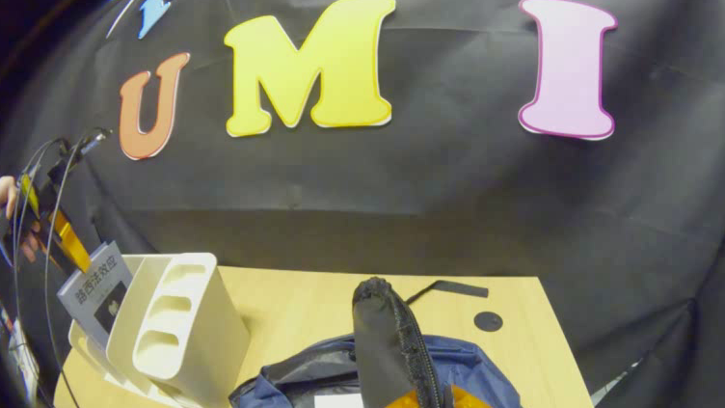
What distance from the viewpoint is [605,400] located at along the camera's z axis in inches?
25.50

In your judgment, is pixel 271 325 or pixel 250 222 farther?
pixel 250 222

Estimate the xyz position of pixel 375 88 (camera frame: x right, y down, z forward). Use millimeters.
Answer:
(12, -237, 537)

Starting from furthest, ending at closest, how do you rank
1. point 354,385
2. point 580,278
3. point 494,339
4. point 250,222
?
point 250,222
point 580,278
point 494,339
point 354,385

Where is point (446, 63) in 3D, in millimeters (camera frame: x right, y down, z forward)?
(122, -280, 483)

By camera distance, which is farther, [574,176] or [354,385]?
[574,176]

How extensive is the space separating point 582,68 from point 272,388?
2.420 ft

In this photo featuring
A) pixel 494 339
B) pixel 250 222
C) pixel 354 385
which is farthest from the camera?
pixel 250 222

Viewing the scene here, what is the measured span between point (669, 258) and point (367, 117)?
2.342 ft

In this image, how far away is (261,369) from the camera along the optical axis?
1.272 ft

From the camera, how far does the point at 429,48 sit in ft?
1.59

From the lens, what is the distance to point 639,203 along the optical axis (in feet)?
1.47

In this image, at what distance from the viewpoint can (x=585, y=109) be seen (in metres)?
0.42

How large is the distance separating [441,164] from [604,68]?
0.36m

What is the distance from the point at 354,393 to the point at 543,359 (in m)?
0.32

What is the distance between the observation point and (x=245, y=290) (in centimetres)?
70.6

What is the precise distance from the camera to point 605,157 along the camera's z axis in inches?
17.56

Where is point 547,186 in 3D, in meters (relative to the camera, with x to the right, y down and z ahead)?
(0.325, -0.052, 0.506)

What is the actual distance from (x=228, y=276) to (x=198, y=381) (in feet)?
1.53

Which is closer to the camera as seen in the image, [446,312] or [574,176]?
[574,176]

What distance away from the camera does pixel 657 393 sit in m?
0.43

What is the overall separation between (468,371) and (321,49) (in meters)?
0.67

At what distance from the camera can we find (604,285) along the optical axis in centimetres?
53.2
